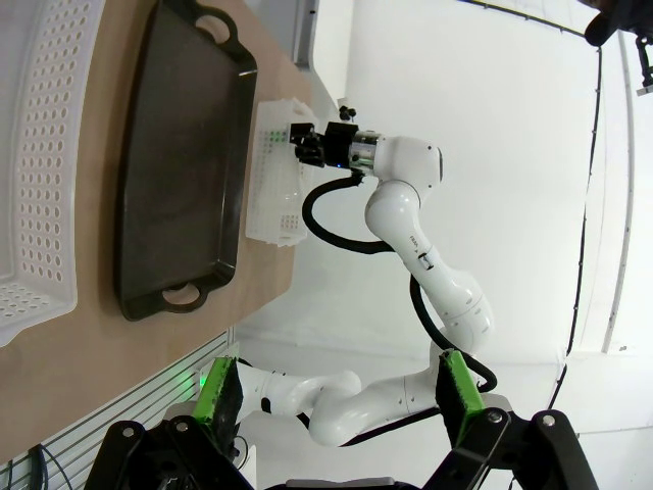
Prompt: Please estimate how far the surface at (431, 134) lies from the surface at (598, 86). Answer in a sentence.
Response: The direct distance between the surface at (431, 134) and the surface at (598, 86) works out to 0.98 metres.

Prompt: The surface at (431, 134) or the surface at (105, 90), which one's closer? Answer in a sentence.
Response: Between the surface at (105, 90) and the surface at (431, 134), the one more in the foreground is the surface at (105, 90).

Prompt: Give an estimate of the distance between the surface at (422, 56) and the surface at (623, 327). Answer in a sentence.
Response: The distance of the surface at (422, 56) from the surface at (623, 327) is about 1.72 metres.

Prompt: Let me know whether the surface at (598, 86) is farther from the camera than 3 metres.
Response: No

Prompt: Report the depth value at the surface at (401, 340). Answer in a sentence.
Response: Relative to the camera, the surface at (401, 340) sits at a depth of 1.67 metres.

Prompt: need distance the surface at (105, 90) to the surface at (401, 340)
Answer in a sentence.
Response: From the surface at (105, 90) to the surface at (401, 340) it is 1.59 metres.

